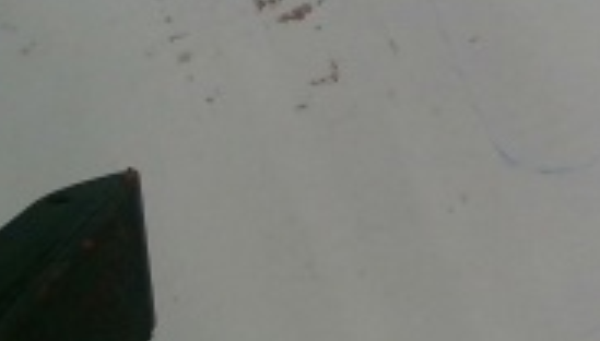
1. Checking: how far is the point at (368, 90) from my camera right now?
About 33.3 cm from the camera.
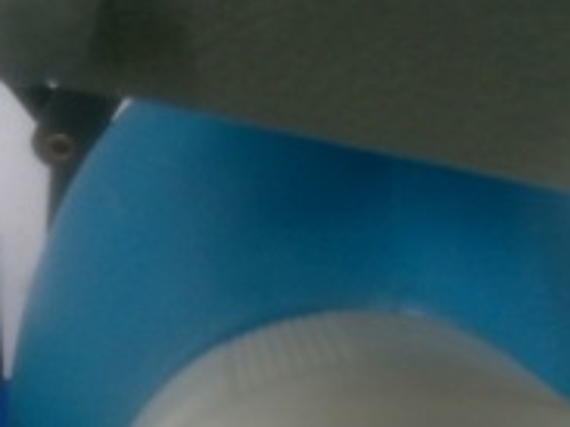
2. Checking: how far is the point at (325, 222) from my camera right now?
About 8.4 cm from the camera.
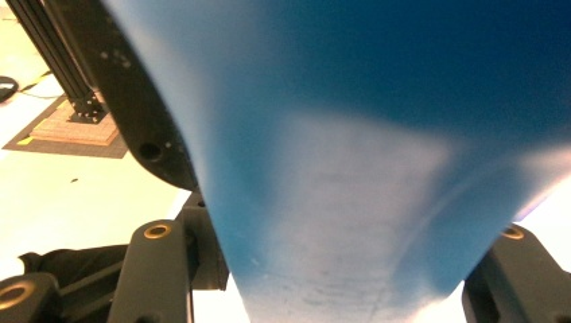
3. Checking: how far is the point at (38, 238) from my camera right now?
About 110.3 cm from the camera.
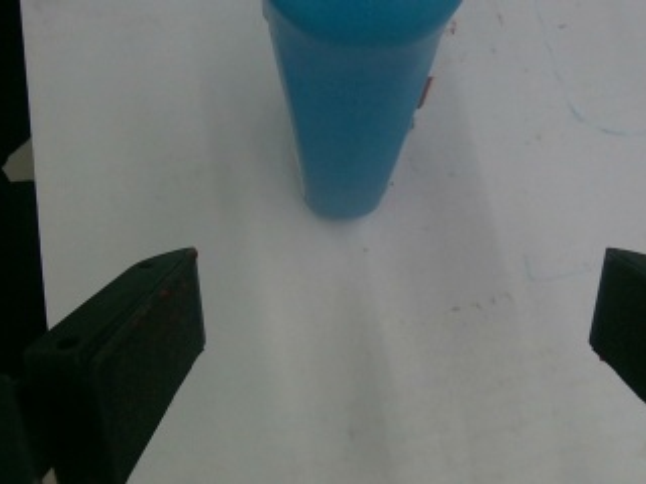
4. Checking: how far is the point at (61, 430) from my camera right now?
About 6.4 cm from the camera.
